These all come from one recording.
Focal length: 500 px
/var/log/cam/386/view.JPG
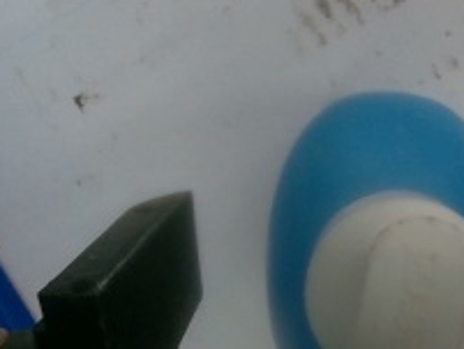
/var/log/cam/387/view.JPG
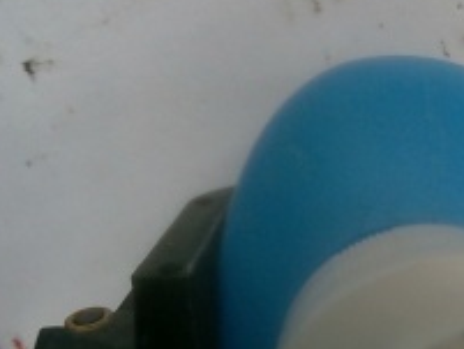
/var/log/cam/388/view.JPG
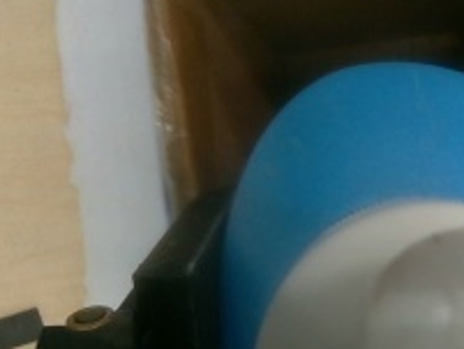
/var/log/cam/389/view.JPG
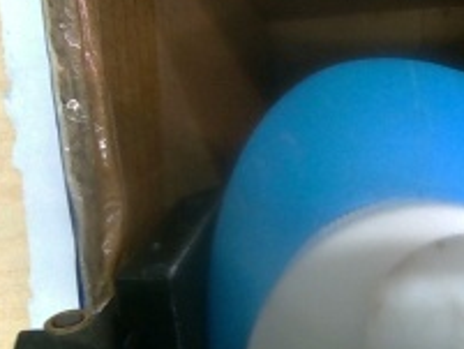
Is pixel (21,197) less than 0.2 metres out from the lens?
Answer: no
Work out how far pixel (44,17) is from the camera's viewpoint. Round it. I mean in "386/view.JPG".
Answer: Depth: 0.28 metres.
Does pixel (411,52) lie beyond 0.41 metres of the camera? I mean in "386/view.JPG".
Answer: no
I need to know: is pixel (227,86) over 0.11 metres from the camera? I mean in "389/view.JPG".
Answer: yes
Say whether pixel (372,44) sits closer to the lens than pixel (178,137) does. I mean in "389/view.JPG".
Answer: no
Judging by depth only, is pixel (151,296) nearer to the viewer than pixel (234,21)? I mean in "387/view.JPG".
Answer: yes
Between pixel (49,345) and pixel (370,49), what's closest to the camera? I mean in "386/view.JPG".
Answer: Pixel (49,345).
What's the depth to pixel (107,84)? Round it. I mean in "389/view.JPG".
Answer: It's about 0.08 metres away.
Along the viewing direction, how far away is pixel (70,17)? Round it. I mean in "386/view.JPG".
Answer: Maybe 0.28 metres.
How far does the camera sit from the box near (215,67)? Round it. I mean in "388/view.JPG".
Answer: Approximately 0.15 metres.
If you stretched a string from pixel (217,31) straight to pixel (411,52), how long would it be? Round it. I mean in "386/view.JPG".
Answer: About 0.10 metres.
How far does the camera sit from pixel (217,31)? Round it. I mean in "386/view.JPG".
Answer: 0.26 metres or so.
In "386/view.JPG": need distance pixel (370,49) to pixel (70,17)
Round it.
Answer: That's roughly 0.15 metres.
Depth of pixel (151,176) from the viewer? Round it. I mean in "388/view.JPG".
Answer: It's 0.30 metres away.
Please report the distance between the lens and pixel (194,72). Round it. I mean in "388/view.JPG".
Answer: Somewhere near 0.13 metres.
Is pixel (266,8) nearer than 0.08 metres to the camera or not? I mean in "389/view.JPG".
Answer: no
